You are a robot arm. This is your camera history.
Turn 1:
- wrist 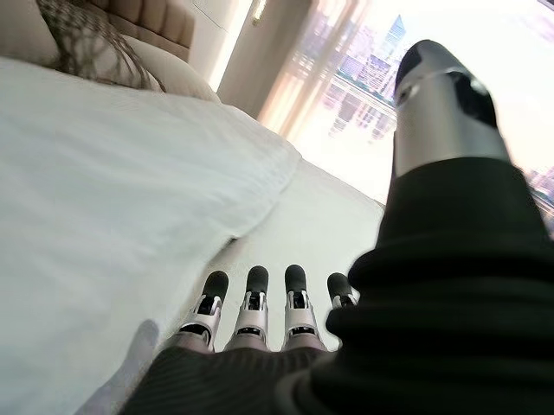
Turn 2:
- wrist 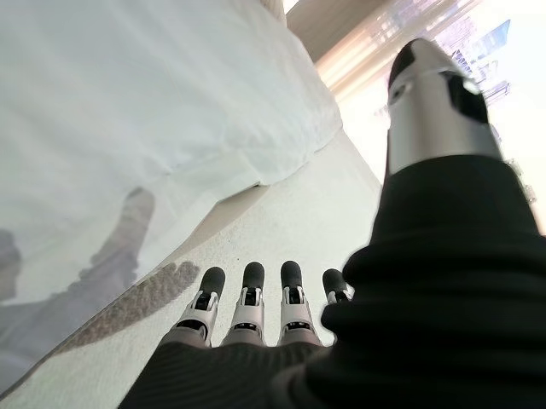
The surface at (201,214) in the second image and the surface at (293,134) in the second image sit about 235 millimeters from each other.
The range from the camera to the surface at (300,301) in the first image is 115 millimeters.
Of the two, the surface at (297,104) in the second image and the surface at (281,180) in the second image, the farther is the surface at (297,104) in the second image.
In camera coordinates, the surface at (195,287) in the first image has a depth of 266 millimeters.
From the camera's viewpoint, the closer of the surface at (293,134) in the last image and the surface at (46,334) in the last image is the surface at (46,334) in the last image.
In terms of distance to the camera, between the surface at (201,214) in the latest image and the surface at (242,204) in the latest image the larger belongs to the surface at (242,204) in the latest image.
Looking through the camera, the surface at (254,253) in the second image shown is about 224 millimeters away.
